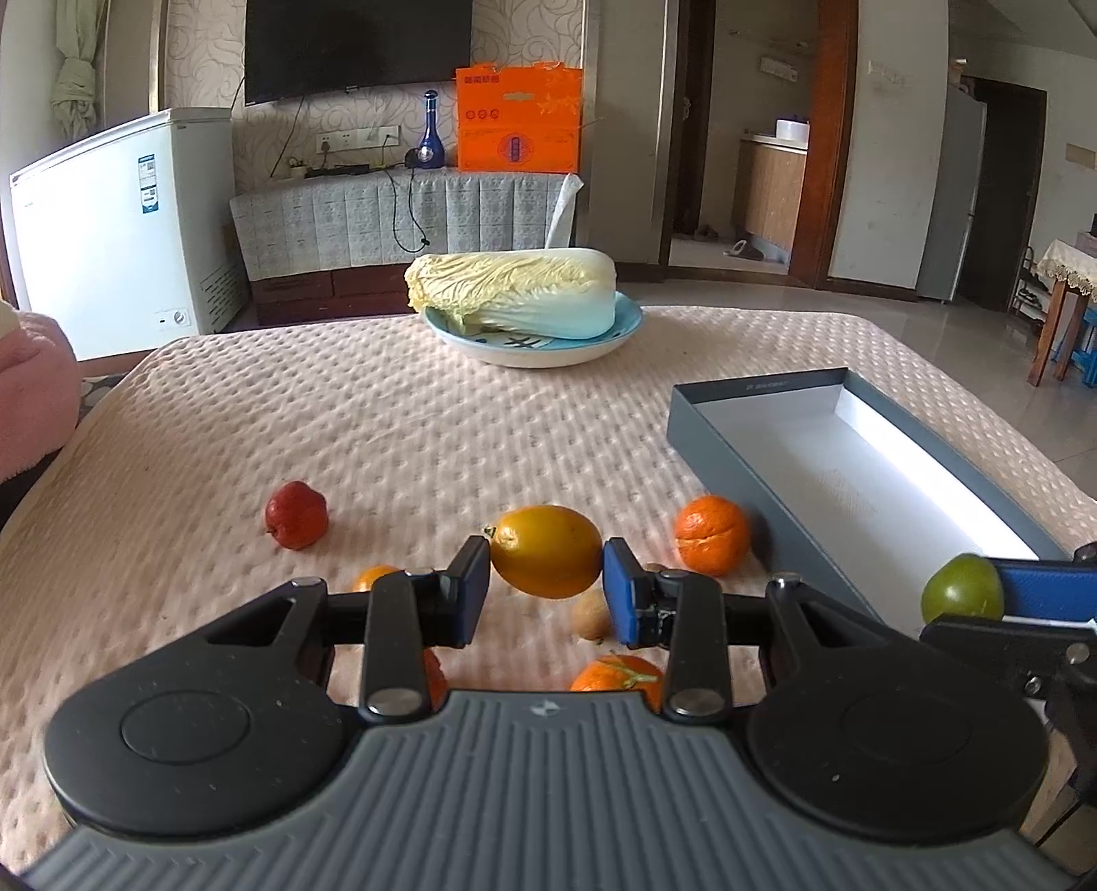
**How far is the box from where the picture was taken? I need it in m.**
0.260

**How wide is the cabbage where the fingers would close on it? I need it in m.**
0.075

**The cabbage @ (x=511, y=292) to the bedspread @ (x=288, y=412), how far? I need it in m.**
0.215

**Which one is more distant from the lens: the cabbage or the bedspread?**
cabbage

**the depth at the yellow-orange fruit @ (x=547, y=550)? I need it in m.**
0.154

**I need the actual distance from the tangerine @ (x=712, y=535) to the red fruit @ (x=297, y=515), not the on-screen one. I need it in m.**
0.211

